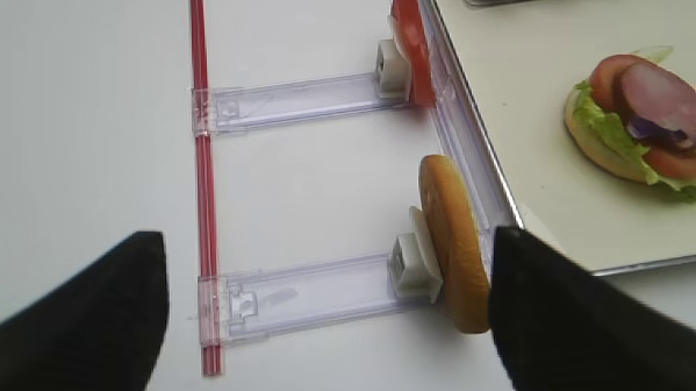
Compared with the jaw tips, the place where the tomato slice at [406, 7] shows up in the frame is higher.
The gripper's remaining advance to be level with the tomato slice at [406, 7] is 0.28 meters.
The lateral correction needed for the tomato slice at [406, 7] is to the right.
